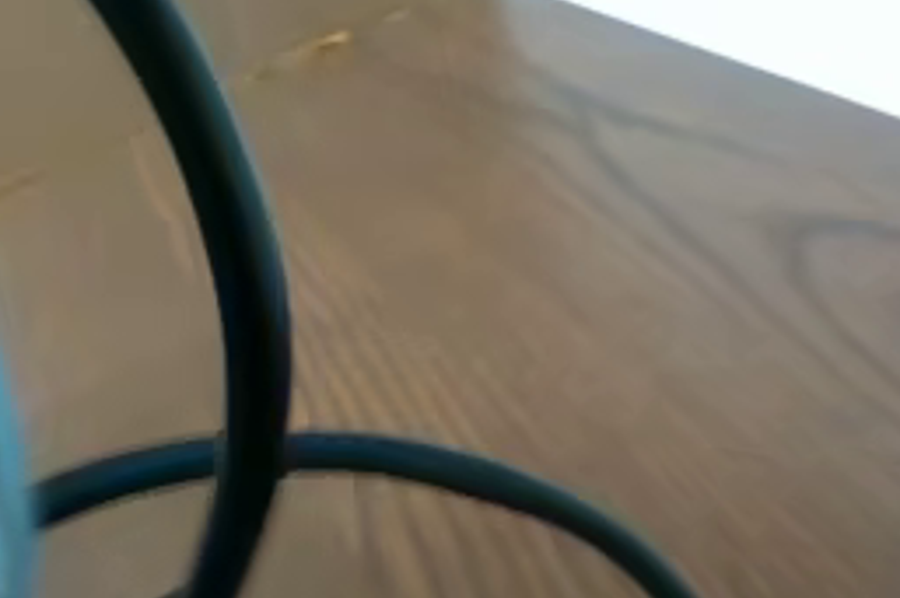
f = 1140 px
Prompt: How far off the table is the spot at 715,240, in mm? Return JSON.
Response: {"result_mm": 0}

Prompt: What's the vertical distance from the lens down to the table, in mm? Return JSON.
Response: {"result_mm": 298}

